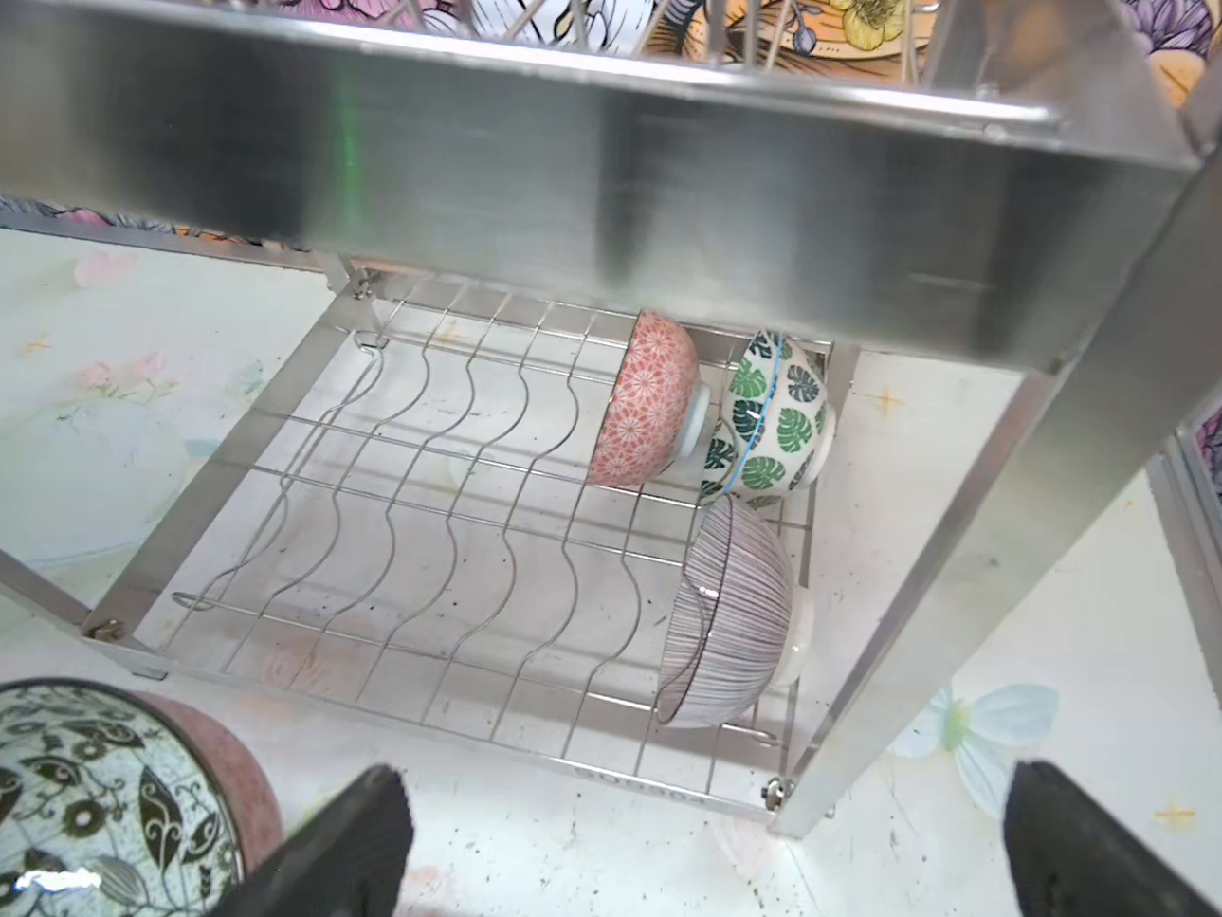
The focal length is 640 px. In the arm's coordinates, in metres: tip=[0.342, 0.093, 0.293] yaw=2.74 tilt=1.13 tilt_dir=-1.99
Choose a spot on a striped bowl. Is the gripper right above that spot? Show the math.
Striped bowl: pixel (732, 612)
Where the gripper would land: (682, 915)
Gap right in the picture ≈ 0.019 m
Gap up in the picture ≈ 0.095 m
Picture right, in the arm's axes = (cos(yaw), sin(yaw)) = (cos(2.74), sin(2.74)) = (-0.920, 0.391)
Picture up, in the arm's axes = (-sin(yaw), cos(yaw)) = (-0.391, -0.920)
Move = gap right · picture right + gap up · picture up = 0.019 · (-0.920, 0.391) + 0.095 · (-0.391, -0.920) = (-0.055, -0.080) m
New position = tip + move = (0.342, 0.093) + (-0.055, -0.080) = (0.287, 0.013) m
Distance to move = √((-0.055)² + (-0.080)²) = 0.097 m
Lined up (within 0.02 m)? 0.097 ≥ 0.02, so no
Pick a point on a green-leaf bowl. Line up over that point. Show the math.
Green-leaf bowl: pixel (775, 415)
Where the gripper would land: (682, 915)
Gap right in the picture ≈ 0.046 m
Gap up in the picture ≈ 0.201 m
Picture right, in the arm's axes = (cos(yaw), sin(yaw)) = (cos(2.74), sin(2.74)) = (-0.920, 0.391)
Picture up, in the arm's axes = (-sin(yaw), cos(yaw)) = (-0.391, -0.920)
Move = gap right · picture right + gap up · picture up = 0.046 · (-0.920, 0.391) + 0.201 · (-0.391, -0.920) = (-0.121, -0.167) m
New position = tip + move = (0.342, 0.093) + (-0.121, -0.167) = (0.221, -0.074) m
Distance to move = √((-0.121)² + (-0.167)²) = 0.206 m
Lined up before the move (within 0.02 m)? 0.206 ≥ 0.02, so no
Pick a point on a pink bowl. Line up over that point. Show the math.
Pink bowl: pixel (647, 400)
Where the gripper would land: (682, 915)
Gap right in the picture ≈ -0.023 m
Gap up in the picture ≈ 0.218 m
Picture right, in the arm's axes = (cos(yaw), sin(yaw)) = (cos(2.74), sin(2.74)) = (-0.920, 0.391)
Picture up, in the arm's axes = (-sin(yaw), cos(yaw)) = (-0.391, -0.920)
Move = gap right · picture right + gap up · picture up = -0.023 · (-0.920, 0.391) + 0.218 · (-0.391, -0.920) = (-0.064, -0.210) m
New position = tip + move = (0.342, 0.093) + (-0.064, -0.210) = (0.278, -0.117) m
Distance to move = √((-0.064)² + (-0.210)²) = 0.220 m
Lined up before the move (within 0.02 m)? 0.220 ≥ 0.02, so no
